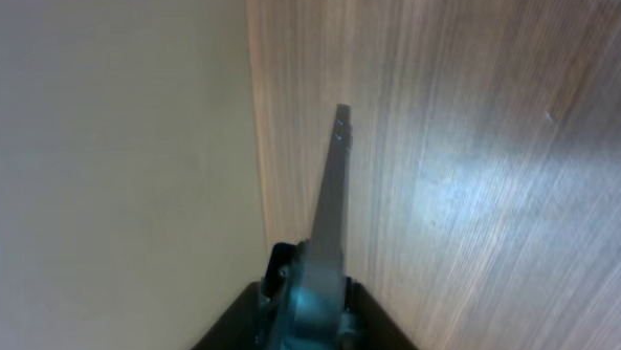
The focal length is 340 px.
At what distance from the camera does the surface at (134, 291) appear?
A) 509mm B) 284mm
A) 509mm
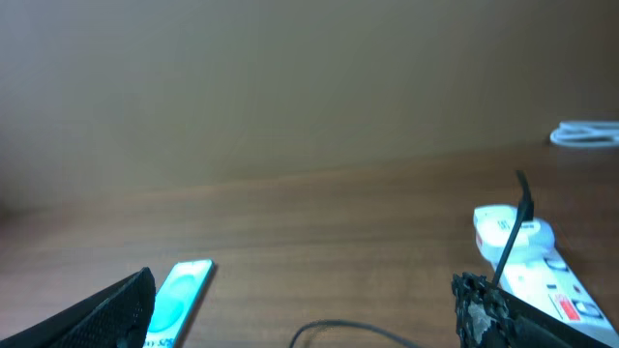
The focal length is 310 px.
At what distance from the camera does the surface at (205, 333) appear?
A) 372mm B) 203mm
A) 372mm
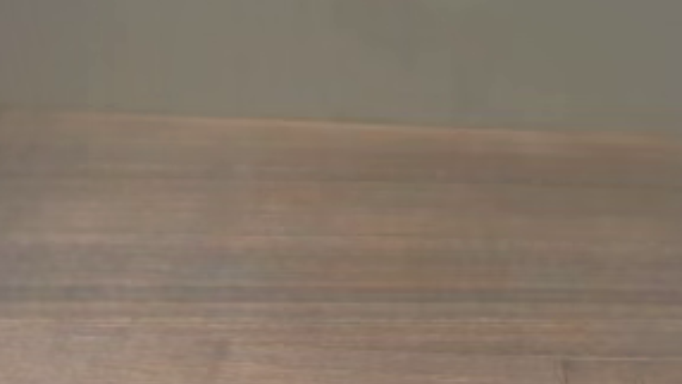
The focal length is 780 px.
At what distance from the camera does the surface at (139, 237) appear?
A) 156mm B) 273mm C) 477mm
C) 477mm
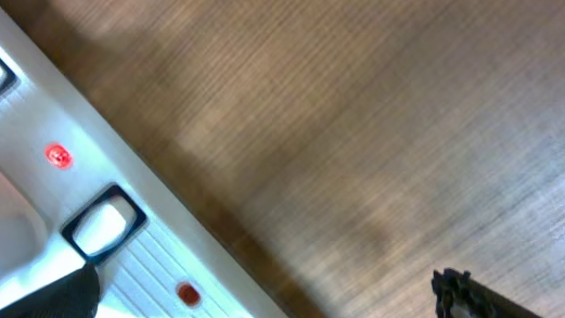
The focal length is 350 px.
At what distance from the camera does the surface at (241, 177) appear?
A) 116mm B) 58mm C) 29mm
A) 116mm
